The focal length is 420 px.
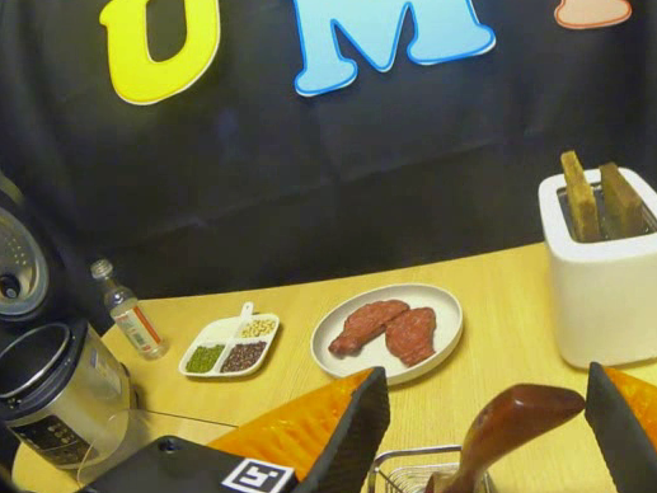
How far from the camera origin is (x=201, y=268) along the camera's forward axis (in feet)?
2.942

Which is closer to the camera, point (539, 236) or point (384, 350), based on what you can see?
point (384, 350)

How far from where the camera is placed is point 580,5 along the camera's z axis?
497 millimetres

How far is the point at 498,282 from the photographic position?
552 millimetres

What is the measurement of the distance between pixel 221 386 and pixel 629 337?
51.7 centimetres

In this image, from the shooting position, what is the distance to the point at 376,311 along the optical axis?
22.54 inches

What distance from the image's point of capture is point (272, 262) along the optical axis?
0.850m

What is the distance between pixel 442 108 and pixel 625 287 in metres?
0.495

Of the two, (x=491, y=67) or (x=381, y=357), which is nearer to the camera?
(x=381, y=357)

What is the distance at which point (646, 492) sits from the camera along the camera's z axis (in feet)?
0.193

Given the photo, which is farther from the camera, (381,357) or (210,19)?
(210,19)

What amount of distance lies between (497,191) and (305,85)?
0.413 m

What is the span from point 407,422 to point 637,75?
748 millimetres

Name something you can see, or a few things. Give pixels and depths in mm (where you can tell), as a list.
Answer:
- small divided dish (230, 346): 624 mm
- wooden spoon (484, 461)
- white toaster (613, 285): 266 mm
- little bottle (128, 309)

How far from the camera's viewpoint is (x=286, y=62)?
67.3 cm

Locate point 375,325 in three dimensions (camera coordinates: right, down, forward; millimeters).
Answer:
(59, 122, 545)

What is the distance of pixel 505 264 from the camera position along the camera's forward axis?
0.590 m

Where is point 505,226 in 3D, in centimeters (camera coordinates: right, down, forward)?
(32.7, -3.9, 70.7)
